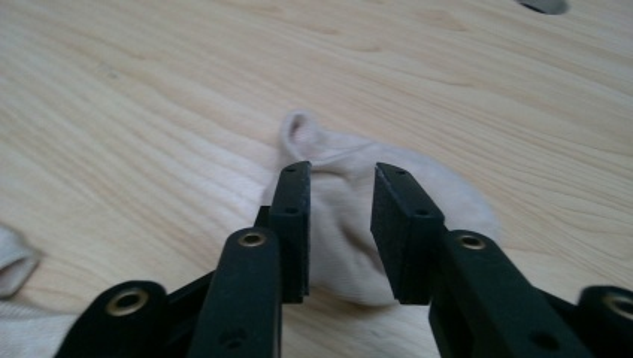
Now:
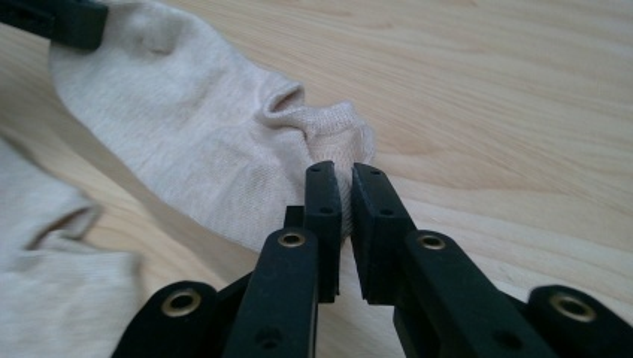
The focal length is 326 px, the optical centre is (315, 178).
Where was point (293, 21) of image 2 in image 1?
[275, 37]
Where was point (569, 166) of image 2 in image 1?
[552, 222]
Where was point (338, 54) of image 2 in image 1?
[322, 79]
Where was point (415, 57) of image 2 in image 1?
[403, 88]
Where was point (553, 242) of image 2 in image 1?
hidden
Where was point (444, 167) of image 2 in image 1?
hidden
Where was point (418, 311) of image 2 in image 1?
on the gripper
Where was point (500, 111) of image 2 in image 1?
[487, 156]
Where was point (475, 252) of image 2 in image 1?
hidden
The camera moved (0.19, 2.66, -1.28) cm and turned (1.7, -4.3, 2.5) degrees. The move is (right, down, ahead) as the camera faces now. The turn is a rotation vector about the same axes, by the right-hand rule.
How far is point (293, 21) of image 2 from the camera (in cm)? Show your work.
In image 1: (275, 37)
Lens distortion: small
With the camera's turn undone = (275, 37) rotated by (-1.7, 4.3, -2.5) degrees = (294, 51)
Parallax in y = 51 - 21 = 30 px
Pixels from centre = 51 - 178 = -127 px
Depth = (focal length · move down - pixels from centre · move ahead) / parallax = (326 · 2.66 - (-127) · (-1.28)) / 30 = (867.16 - 162.56) / 30 = 704.6 / 30 = 23.5 cm
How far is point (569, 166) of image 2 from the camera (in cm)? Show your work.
In image 1: (552, 222)
Lens distortion: small
With the camera's turn undone = (552, 222) rotated by (-1.7, 4.3, -2.5) degrees = (595, 223)
Parallax in y = 223 - 166 = 57 px
Pixels from centre = 223 - 178 = 45 px
Depth = (focal length · move down - pixels from centre · move ahead) / parallax = (326 · 2.66 - 45 · (-1.28)) / 57 = (867.16 - (-57.6)) / 57 = 924.76 / 57 = 16.2 cm
